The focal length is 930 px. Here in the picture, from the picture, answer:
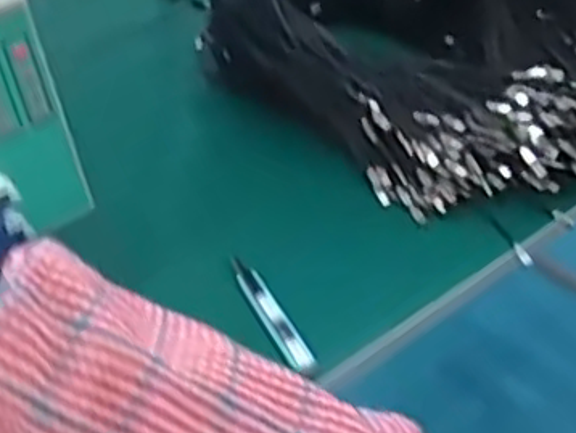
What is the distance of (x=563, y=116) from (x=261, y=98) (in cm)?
32.3

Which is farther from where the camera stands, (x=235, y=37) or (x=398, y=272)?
(x=235, y=37)

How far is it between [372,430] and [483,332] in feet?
4.51

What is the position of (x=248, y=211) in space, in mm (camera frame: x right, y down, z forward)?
(-41, -5, 957)

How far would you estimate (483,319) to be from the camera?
1.65m

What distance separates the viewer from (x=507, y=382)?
63.92 inches

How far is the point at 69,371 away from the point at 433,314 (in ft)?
2.02

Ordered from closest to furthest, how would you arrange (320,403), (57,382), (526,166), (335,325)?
(57,382) → (320,403) → (526,166) → (335,325)

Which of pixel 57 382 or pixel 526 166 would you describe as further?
pixel 526 166

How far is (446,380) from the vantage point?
5.456 ft

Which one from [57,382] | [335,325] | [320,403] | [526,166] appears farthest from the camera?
[335,325]

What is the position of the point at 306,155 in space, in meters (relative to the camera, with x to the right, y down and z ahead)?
(0.019, -0.061, 0.926)

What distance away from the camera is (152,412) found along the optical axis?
297 mm

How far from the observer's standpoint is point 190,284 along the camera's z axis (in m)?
1.01

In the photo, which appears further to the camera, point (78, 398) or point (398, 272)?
point (398, 272)

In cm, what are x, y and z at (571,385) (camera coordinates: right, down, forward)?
(48.2, 28.7, 156.6)

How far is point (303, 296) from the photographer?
94.8cm

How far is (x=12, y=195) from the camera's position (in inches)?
25.28

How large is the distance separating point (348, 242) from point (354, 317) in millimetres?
80

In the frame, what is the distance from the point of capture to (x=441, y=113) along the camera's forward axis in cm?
85.8

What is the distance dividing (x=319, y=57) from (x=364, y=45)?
0.08 m

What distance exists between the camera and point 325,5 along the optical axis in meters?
1.18

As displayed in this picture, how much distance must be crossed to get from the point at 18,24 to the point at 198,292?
42.4 cm
